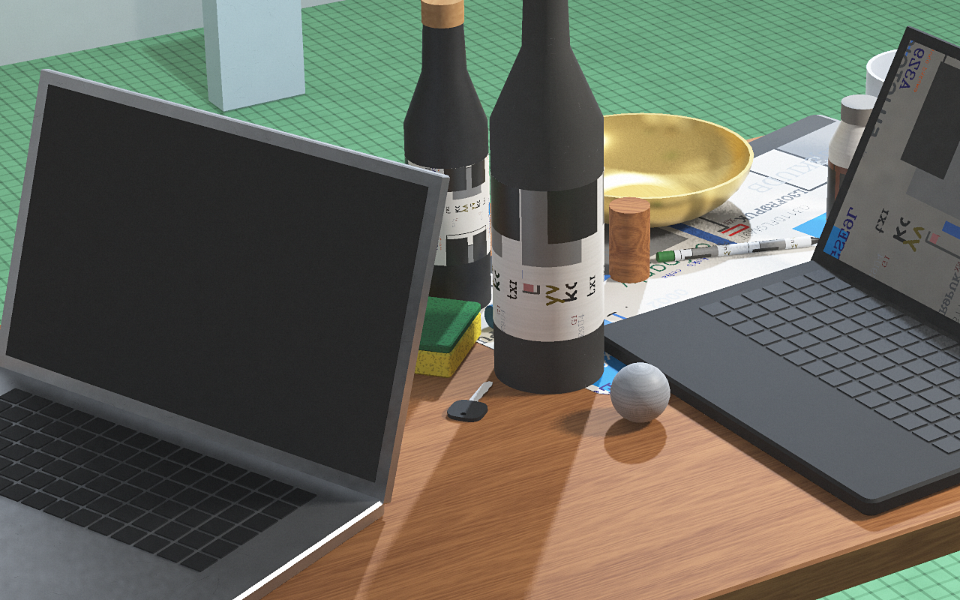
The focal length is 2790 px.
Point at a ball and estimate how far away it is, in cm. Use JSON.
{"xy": [640, 392], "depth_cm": 183.2}
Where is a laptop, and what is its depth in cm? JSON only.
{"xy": [200, 348], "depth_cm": 182.3}
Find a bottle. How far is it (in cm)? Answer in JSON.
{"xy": [454, 151], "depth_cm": 195.3}
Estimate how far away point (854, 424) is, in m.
1.821
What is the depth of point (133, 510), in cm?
173.8
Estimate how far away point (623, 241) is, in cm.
203.8
